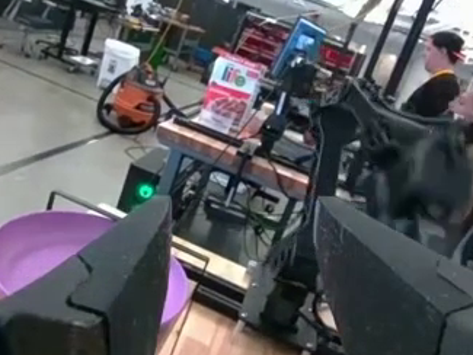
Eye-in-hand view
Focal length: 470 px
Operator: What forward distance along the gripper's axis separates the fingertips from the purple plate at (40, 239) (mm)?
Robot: Around 327 mm.
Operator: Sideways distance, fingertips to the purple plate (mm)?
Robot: 185 mm to the left.
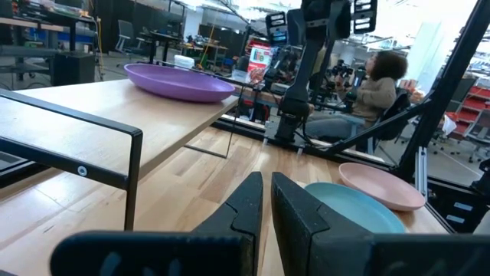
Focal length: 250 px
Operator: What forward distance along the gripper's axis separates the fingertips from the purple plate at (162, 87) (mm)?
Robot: Around 286 mm.
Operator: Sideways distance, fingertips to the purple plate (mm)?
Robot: 140 mm to the left.
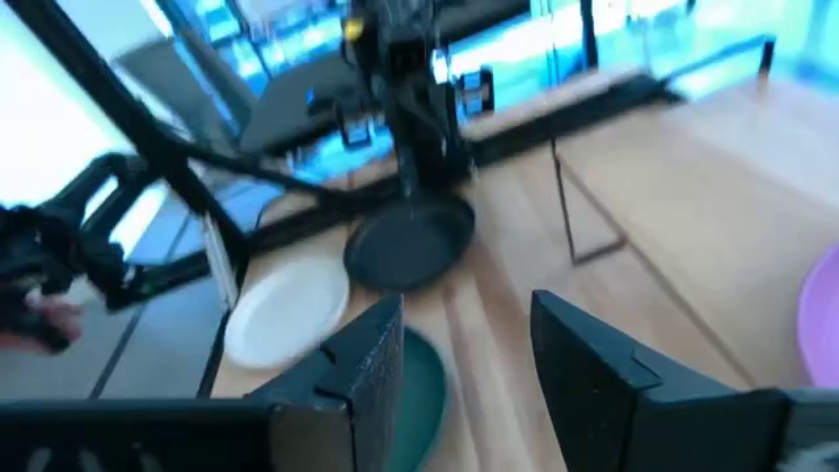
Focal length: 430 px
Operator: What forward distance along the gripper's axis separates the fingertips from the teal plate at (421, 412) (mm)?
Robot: Around 223 mm.
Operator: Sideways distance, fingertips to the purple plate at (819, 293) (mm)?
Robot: 173 mm to the right.
